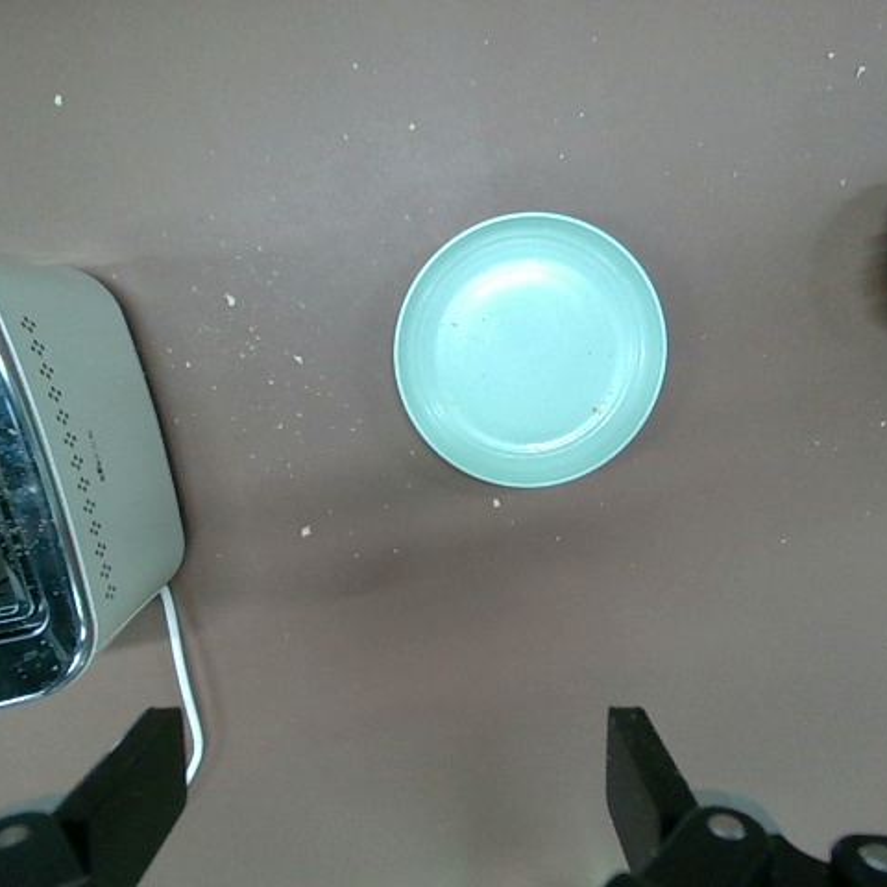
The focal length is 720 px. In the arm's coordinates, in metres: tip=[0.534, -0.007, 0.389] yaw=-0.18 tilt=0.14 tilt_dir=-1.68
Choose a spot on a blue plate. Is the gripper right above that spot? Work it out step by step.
Blue plate: at (531, 350)
Spot straight below the gripper: (424, 422)
Offset right in the picture ≈ 0.080 m
Offset up in the picture ≈ 0.049 m
Picture right, in the arm's axes = (cos(yaw), sin(yaw)) = (cos(-0.18), sin(-0.18)) = (0.984, -0.179)
Picture up, in the arm's axes = (-sin(yaw), cos(yaw)) = (0.179, 0.984)
Move = offset right × picture right + offset up × picture up = 0.080 × (0.984, -0.179) + 0.049 × (0.179, 0.984) = (0.087, 0.034) m
Target = tip + move = (0.534, -0.007) + (0.087, 0.034) = (0.621, 0.027) m
Distance to move = √(0.087² + 0.034²) = 0.093 m
Lined up (within 0.02 m)? 0.093 ≥ 0.02, so no
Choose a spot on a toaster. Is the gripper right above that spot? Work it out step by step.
Toaster: at (0, 411)
Spot straight below the gripper: (424, 422)
Offset right in the picture ≈ -0.212 m
Offset up in the picture ≈ 0.041 m
Picture right, in the arm's axes = (cos(yaw), sin(yaw)) = (cos(-0.18), sin(-0.18)) = (0.984, -0.179)
Picture up, in the arm's axes = (-sin(yaw), cos(yaw)) = (0.179, 0.984)
Move = offset right × picture right + offset up × picture up = -0.212 × (0.984, -0.179) + 0.041 × (0.179, 0.984) = (-0.201, 0.078) m
Target = tip + move = (0.534, -0.007) + (-0.201, 0.078) = (0.333, 0.071) m
Distance to move = √((-0.201)² + 0.078²) = 0.216 m
Lined up (within 0.02 m)? 0.216 ≥ 0.02, so no
